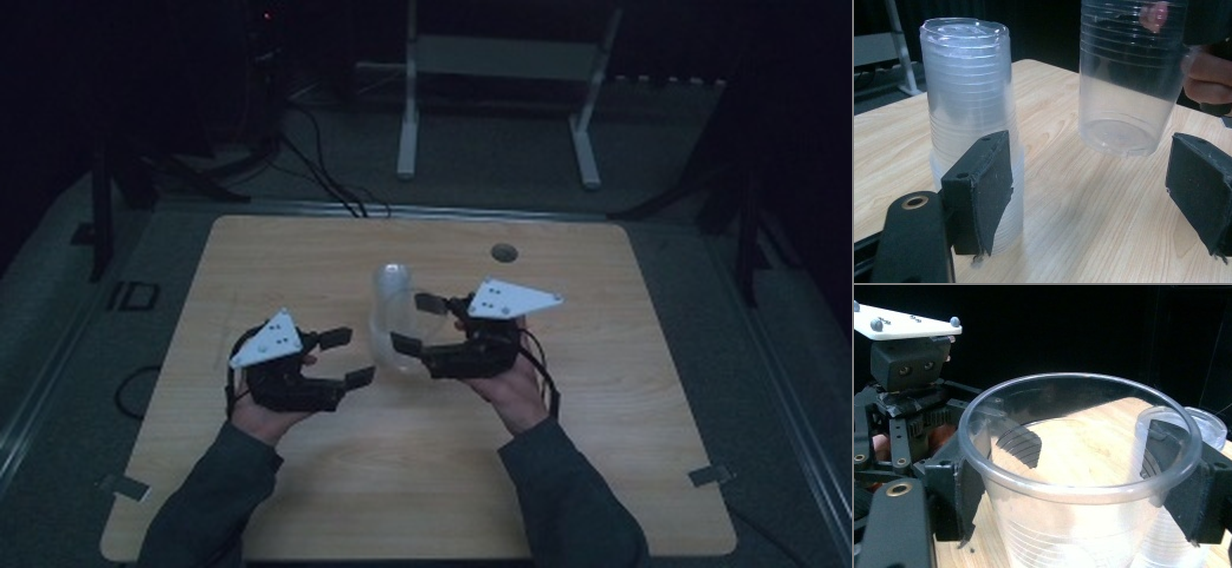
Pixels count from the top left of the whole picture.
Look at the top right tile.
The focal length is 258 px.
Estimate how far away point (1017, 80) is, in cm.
56.1
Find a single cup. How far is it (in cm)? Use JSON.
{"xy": [1126, 89], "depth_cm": 12.7}
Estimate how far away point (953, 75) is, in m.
0.143
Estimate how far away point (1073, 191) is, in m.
0.303
